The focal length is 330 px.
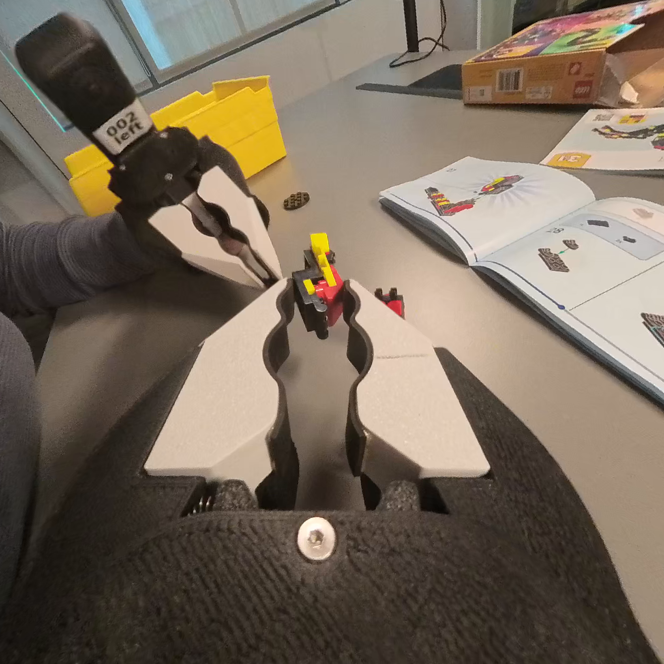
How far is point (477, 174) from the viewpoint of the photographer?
28.8 centimetres

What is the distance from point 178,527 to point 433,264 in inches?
8.95

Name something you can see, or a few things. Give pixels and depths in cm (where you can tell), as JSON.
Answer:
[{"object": "open box", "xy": [562, 62], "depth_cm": 30.8}, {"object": "long assembly", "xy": [390, 299]}, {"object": "black round plate", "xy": [296, 200], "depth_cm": 36.8}]

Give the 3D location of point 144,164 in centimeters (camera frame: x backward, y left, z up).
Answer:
(-22.9, 13.9, 12.5)

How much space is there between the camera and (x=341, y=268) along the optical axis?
0.269 m

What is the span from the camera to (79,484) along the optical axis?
2.42 inches

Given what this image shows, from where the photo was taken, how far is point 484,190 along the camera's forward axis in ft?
0.837

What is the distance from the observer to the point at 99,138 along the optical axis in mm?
209

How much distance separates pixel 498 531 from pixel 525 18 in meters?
4.193

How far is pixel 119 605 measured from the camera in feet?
0.148

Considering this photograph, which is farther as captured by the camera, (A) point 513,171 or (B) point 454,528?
(A) point 513,171

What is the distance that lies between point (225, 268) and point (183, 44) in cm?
295.2

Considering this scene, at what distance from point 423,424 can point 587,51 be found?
0.409 m

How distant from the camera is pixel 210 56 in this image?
224.5 centimetres

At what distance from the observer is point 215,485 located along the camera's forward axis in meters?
0.065

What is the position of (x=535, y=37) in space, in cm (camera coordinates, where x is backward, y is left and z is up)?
(-35.8, -23.0, 33.5)

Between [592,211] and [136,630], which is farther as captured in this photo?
[592,211]

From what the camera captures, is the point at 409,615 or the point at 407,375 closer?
the point at 409,615
